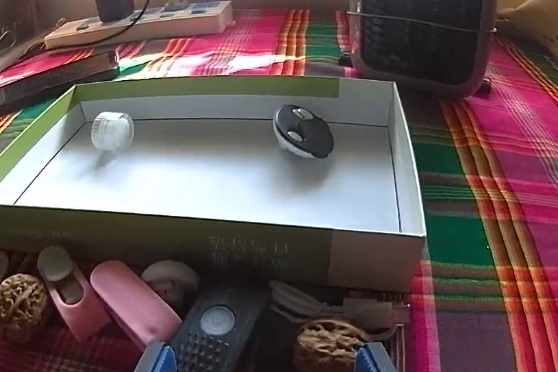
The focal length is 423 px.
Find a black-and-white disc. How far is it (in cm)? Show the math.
Position in the image: (302, 132)
Opposite edges: (273, 118), (333, 148)
Span in the image = sqrt((333 - 273)^2 + (148 - 118)^2) = 67 px
Real span: about 4.1 cm
Depth = focal length * real span / span in the image = 423 * 4.1 / 67 = 25.9 cm
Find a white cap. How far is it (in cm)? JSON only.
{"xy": [111, 129], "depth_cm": 26.2}
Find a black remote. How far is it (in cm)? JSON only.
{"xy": [212, 355], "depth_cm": 14.4}
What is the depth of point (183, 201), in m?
0.236
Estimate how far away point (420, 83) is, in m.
0.307
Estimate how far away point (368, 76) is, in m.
0.325
